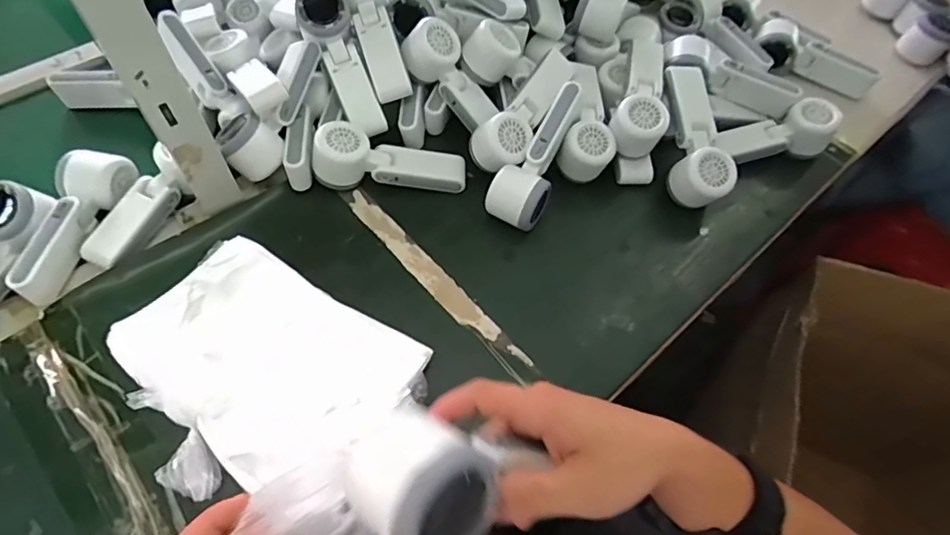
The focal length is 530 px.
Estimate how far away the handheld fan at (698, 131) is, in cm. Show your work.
Edges: (695, 67), (698, 208)
Actual span: about 16.3 cm
Apparent span = sqrt((698 - 695)^2 + (208 - 67)^2) = 141 px
Depth = focal length * actual span / apparent span = 530 * 16.3 / 141 = 61.3 cm
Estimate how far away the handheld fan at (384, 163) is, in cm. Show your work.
Edges: (311, 156), (464, 160)
Actual span: about 17.2 cm
Apparent span = sqrt((464 - 311)^2 + (160 - 156)^2) = 153 px
Depth = focal length * actual span / apparent span = 530 * 17.2 / 153 = 59.6 cm
